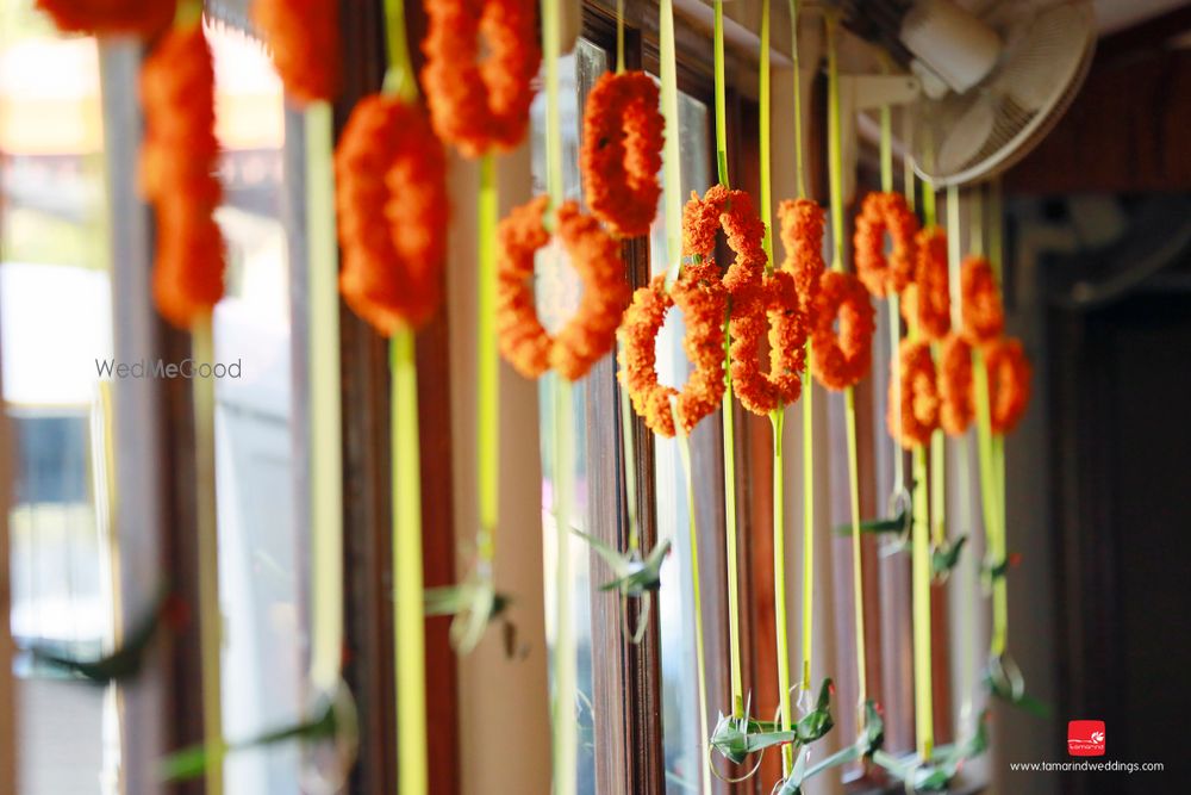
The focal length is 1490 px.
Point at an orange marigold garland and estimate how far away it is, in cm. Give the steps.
Position in the image: (181, 174)
Endpoints: (176, 29), (188, 327)
Size in pixels = sqrt((188 - 176)^2 + (327 - 29)^2) = 298 px
Actual size ≈ 17.5 cm
Depth = focal length * actual size / size in pixels = 1490 * 17.5 / 298 = 87.5 cm
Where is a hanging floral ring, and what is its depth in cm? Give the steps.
Position in the image: (392, 213)
Endpoints: (387, 97), (394, 330)
Size in pixels = sqrt((394 - 387)^2 + (330 - 97)^2) = 233 px
Actual size ≈ 14.5 cm
Depth = focal length * actual size / size in pixels = 1490 * 14.5 / 233 = 92.7 cm
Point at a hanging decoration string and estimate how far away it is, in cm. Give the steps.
Position in the image: (324, 398)
Endpoints: (319, 103), (329, 689)
Size in pixels = sqrt((329 - 319)^2 + (689 - 103)^2) = 586 px
Actual size ≈ 37.4 cm
Depth = focal length * actual size / size in pixels = 1490 * 37.4 / 586 = 95.1 cm
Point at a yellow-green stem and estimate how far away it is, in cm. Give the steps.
Position in the image: (921, 612)
Endpoints: (918, 447), (923, 757)
Size in pixels = sqrt((923 - 918)^2 + (757 - 447)^2) = 310 px
Actual size ≈ 36.1 cm
Depth = focal length * actual size / size in pixels = 1490 * 36.1 / 310 = 173.5 cm
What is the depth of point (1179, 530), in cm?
230.0
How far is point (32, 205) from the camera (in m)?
1.012
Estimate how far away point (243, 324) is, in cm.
117.2
